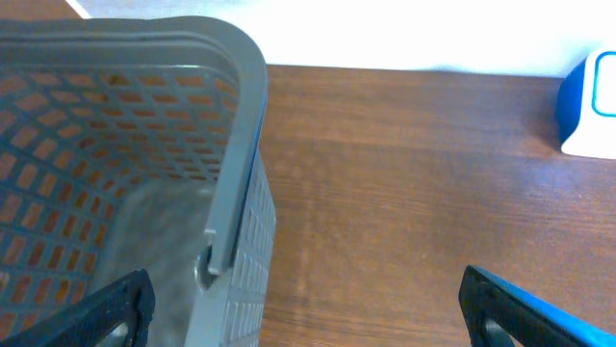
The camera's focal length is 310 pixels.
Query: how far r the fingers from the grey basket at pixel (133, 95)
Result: 12.8 inches
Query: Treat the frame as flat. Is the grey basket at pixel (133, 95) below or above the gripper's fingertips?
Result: above
